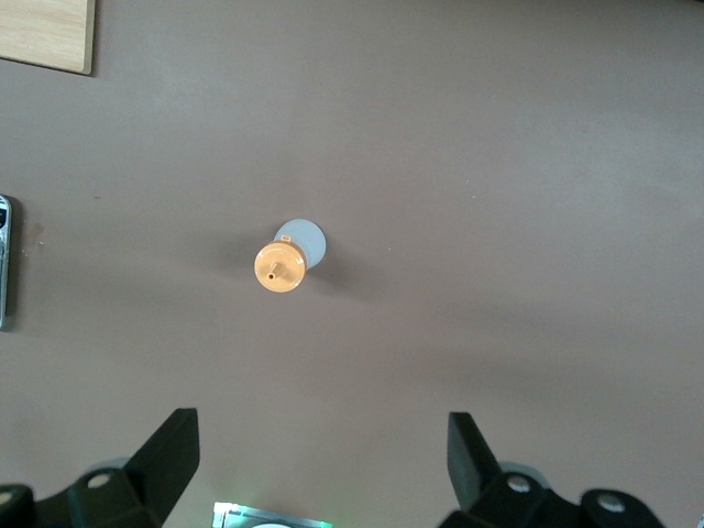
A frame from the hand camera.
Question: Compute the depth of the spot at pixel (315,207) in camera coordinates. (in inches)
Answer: Approx. 23.1 inches

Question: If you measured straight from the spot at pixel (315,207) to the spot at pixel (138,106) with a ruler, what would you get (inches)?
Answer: Approx. 10.7 inches

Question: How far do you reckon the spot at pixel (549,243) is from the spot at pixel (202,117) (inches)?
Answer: Approx. 19.8 inches

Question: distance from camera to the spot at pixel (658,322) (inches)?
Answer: Approx. 24.1 inches

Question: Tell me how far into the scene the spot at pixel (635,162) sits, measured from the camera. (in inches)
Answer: Approx. 22.4 inches

